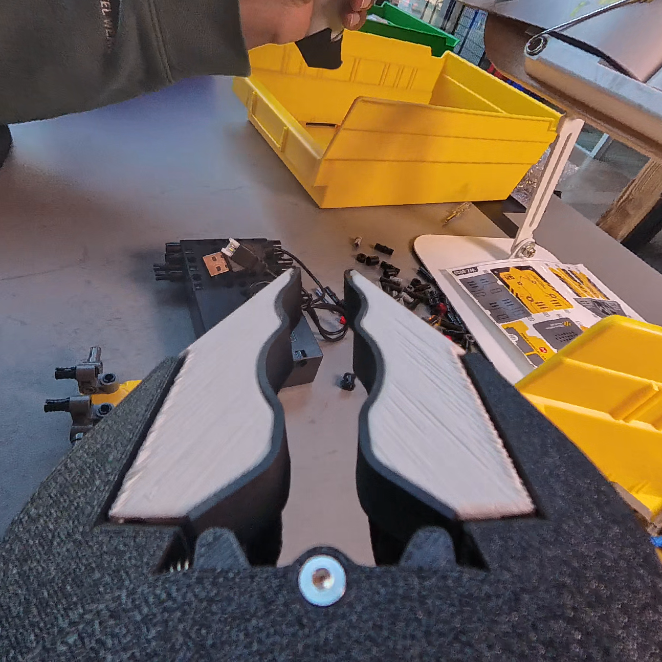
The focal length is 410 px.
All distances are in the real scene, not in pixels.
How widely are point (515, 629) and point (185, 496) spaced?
1.90 inches

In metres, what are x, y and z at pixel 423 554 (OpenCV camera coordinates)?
(0.013, 0.031, 0.059)

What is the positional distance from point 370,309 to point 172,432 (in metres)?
0.059

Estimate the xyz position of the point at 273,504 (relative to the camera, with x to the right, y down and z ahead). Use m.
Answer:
(-0.010, 0.030, 0.074)

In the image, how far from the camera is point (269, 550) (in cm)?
17.2

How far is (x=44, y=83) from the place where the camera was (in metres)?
0.251

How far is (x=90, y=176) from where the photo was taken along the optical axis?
31.0 cm

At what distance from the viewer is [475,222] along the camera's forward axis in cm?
43.8

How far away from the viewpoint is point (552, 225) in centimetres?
49.0

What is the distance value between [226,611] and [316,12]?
0.363 meters

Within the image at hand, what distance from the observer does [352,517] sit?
7.49 inches

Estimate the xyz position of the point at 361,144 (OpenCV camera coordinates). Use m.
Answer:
(0.025, -0.152, 0.326)

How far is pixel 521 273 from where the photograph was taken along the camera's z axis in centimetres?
36.0

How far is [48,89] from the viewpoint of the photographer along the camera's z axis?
0.255 metres

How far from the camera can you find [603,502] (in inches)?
2.63
